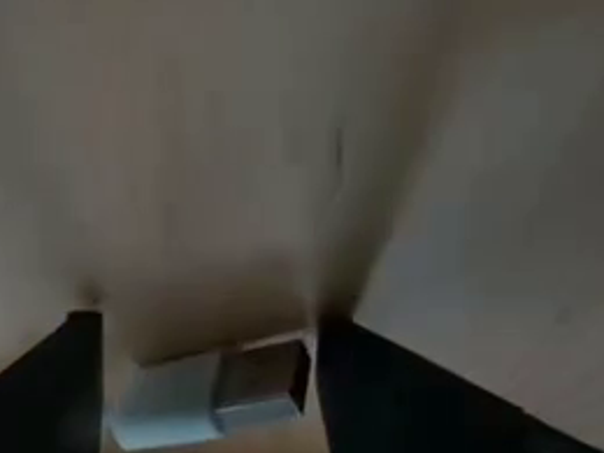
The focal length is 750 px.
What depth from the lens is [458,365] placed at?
124 millimetres

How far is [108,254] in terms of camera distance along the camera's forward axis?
0.10m

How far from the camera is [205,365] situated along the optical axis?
0.12 meters

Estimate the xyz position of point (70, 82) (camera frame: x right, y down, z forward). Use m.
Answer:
(-0.026, -0.016, 0.081)

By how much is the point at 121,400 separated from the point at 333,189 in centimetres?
5.2

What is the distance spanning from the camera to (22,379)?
3.04 inches

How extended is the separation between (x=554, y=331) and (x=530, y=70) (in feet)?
0.15

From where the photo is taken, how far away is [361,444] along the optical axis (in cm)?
9.2

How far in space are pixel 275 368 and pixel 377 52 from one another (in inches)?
1.96

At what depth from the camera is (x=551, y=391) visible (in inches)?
5.08

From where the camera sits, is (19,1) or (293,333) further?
(293,333)

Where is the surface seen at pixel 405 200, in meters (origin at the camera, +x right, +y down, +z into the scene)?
(0.012, -0.003, 0.097)

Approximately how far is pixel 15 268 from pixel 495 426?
0.223 feet

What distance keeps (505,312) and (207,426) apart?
0.147ft

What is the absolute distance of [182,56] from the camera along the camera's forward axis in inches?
3.14

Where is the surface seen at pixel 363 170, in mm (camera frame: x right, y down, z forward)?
(7, -7, 93)

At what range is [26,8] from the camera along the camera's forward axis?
0.244 ft

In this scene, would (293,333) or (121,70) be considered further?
(293,333)

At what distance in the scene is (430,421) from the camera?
0.08m

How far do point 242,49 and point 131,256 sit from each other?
0.124ft
